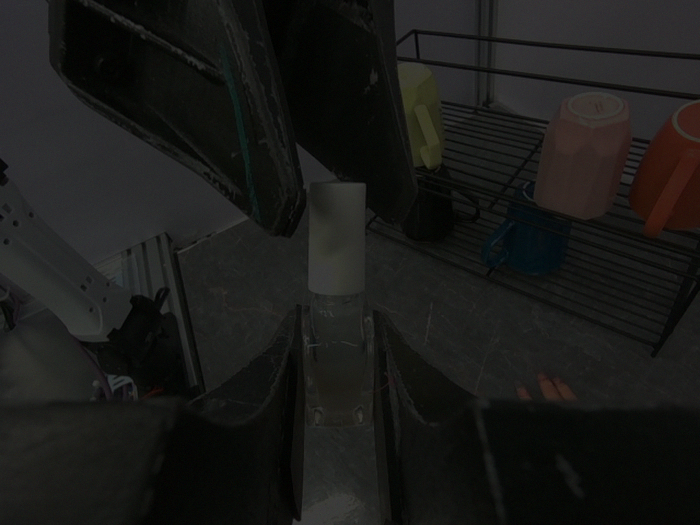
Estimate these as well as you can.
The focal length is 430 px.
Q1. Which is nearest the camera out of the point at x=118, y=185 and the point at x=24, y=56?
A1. The point at x=24, y=56 is the nearer one.

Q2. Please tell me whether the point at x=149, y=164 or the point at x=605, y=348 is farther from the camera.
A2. The point at x=149, y=164.

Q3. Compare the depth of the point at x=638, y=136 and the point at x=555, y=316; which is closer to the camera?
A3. The closer one is the point at x=555, y=316.

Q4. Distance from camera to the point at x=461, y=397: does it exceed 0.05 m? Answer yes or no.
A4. Yes

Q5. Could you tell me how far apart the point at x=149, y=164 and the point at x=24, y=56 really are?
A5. About 0.22 m.

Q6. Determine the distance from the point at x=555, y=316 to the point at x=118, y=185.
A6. About 0.72 m, straight-line.

